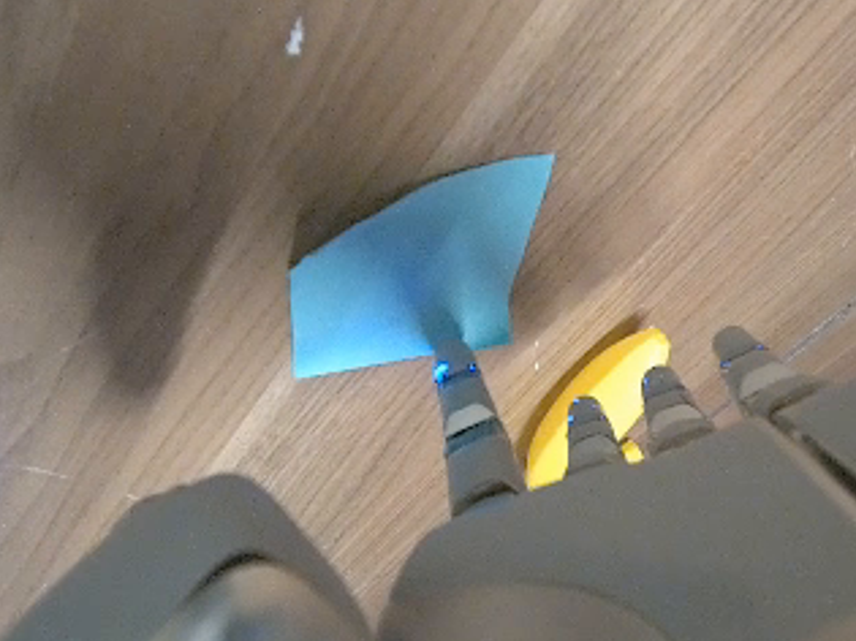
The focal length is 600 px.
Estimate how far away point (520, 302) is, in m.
0.229
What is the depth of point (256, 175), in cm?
14.0
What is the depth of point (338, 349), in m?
0.199
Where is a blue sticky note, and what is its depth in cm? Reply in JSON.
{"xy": [419, 267], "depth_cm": 18.5}
